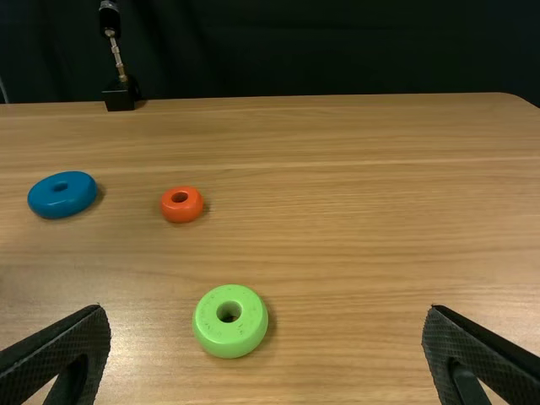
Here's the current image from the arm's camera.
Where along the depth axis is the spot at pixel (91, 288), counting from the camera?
27.0 cm
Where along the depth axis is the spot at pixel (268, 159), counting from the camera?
42.5 cm
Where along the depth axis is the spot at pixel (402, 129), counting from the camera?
48.3 cm
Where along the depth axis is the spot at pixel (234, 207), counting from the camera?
34.9 cm
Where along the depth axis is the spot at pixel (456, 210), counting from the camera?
33.9 cm
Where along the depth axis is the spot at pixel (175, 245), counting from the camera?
30.7 cm
